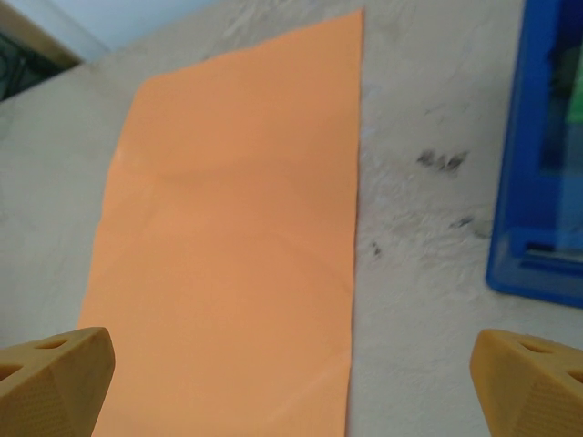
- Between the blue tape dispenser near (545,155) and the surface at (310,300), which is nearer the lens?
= blue tape dispenser near (545,155)
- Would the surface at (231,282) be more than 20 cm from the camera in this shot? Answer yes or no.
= Yes
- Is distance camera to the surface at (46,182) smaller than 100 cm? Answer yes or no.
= Yes
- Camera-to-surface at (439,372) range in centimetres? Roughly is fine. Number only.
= 20
